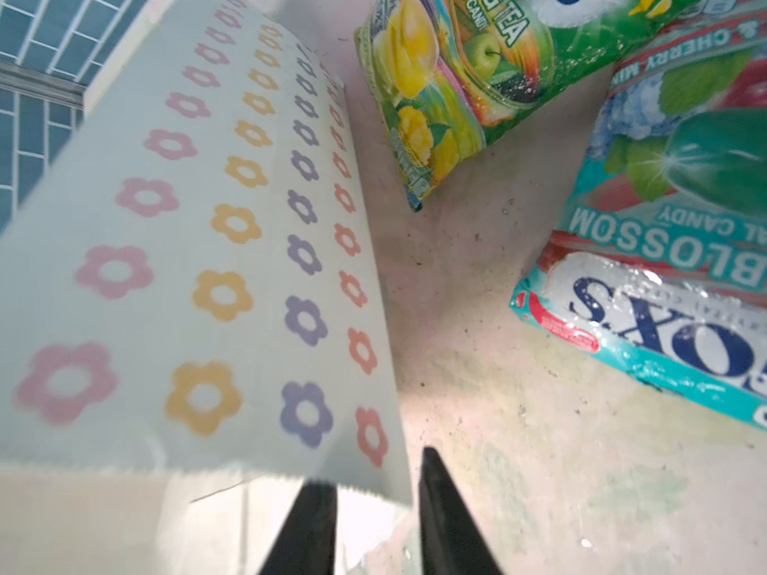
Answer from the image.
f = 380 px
Prompt: In this wrist-cam shot, is the teal packet seen at (733, 247) on the left or the right side of the fingers?
Response: right

Prompt: would 100 mm of forward travel leave the gripper short of the teal packet seen at (733, 247)
(Y/N)
Response: N

Prompt: Report the teal packet seen at (733, 247)'s offset above or below the gripper's aim line in the gripper's frame. No need to be exact.
Response: 33 mm up

